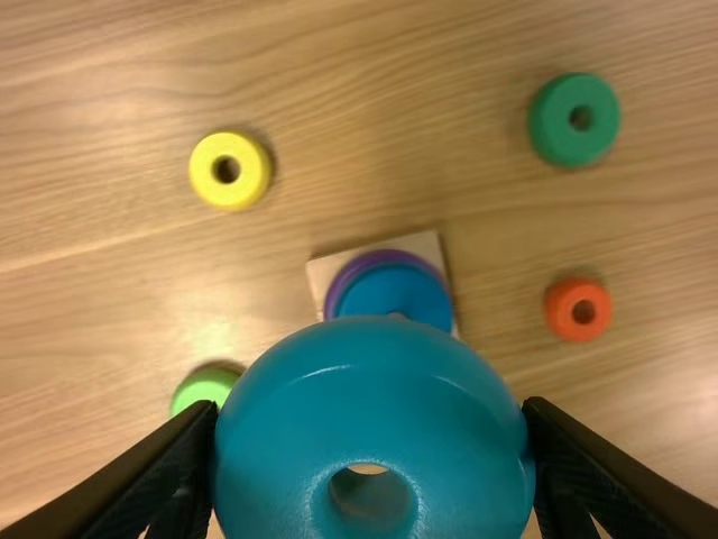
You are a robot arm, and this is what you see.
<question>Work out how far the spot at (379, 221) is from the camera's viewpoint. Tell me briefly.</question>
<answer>Approximately 11.4 inches.</answer>
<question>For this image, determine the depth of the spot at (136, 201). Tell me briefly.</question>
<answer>10.9 inches from the camera.</answer>
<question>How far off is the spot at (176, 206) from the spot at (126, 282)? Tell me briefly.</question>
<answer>Approximately 2.4 inches.</answer>
